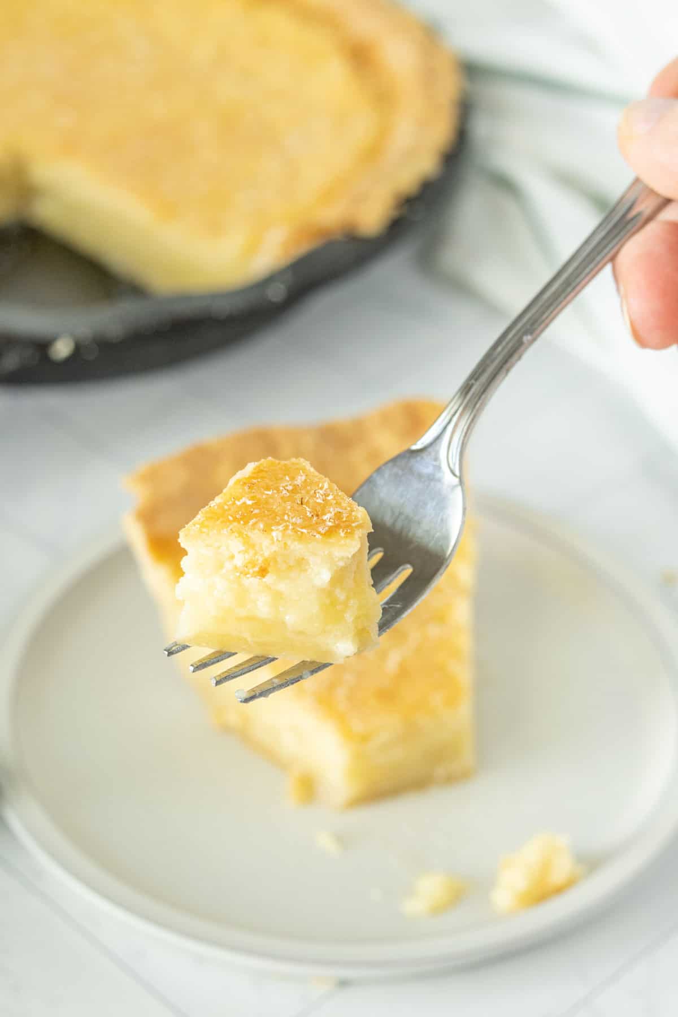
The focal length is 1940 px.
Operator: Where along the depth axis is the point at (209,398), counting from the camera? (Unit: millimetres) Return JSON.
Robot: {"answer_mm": 576}
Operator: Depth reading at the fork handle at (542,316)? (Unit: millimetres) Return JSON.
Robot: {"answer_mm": 381}
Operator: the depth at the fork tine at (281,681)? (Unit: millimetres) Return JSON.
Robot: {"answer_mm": 351}
